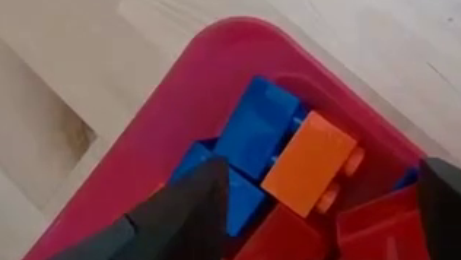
Question: Edge to edge, how wide is the small orange block at [312, 158]? Answer in a sentence.
Answer: To fit around the small orange block at [312, 158], the fingers should spread 18 mm.

Question: Edge to edge, how wide is the blue brick at [267, 114]? Answer in a sentence.
Answer: To fit around the blue brick at [267, 114], the fingers should spread 20 mm.

Question: Give me the depth of the red block at [283, 249]. Answer in a sentence.
Answer: Looking through the camera, the red block at [283, 249] is about 157 mm away.

Question: Roughly how far is the small orange block at [312, 158] from the blue brick at [267, 114] in the actual scene? Answer in a sentence.
Answer: A straight line from the small orange block at [312, 158] to the blue brick at [267, 114] would be 21 mm long.

Question: Guess how far the blue brick at [267, 114] is from the lens. Answer in a sentence.
Answer: The camera is separated from the blue brick at [267, 114] by 156 mm.

Question: depth from camera for the small orange block at [312, 158]
Answer in a sentence.
Answer: The picture puts the small orange block at [312, 158] at a depth of 152 mm.

Question: Longest visible extent of the small orange block at [312, 158]? Answer in a sentence.
Answer: Taking its longest dimension, the small orange block at [312, 158] measures about 29 mm.

